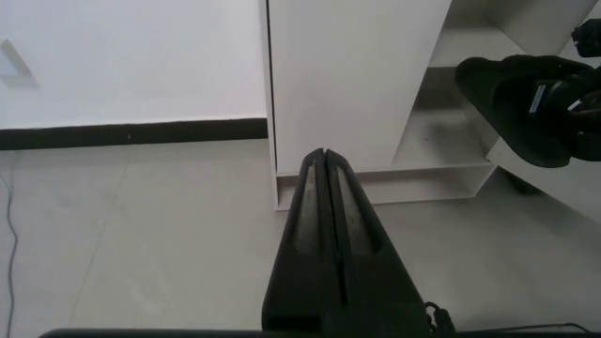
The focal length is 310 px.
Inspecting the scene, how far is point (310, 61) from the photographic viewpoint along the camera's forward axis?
40.9cm

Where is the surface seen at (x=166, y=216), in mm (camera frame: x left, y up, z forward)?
(285, -94, 662)

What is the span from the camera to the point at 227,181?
71.9 centimetres

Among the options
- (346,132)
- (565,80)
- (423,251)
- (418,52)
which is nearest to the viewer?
(565,80)

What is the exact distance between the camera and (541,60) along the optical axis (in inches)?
13.45

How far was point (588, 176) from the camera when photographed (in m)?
0.504

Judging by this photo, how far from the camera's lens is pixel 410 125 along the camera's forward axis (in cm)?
67.1

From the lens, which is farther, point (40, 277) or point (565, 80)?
point (40, 277)

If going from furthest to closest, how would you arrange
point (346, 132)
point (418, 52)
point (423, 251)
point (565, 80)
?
point (423, 251)
point (346, 132)
point (418, 52)
point (565, 80)

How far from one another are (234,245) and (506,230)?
2.008ft

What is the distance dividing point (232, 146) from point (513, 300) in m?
0.696

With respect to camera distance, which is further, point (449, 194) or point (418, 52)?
point (449, 194)

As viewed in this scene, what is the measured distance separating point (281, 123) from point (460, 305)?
0.485 meters

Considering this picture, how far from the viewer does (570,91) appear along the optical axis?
313mm

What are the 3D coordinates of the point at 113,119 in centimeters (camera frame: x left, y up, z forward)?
(43.9, 12.9, 72.1)

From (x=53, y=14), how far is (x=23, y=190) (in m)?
0.398

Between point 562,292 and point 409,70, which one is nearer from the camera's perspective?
point 409,70

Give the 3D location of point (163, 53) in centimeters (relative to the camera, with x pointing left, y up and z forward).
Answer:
(27.6, 24.9, 62.5)

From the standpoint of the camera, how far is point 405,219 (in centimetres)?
68.8

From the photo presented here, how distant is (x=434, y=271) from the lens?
614mm

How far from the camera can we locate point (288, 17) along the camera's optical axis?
36.2cm

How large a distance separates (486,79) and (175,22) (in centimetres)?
54.6

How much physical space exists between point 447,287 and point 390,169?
261 millimetres
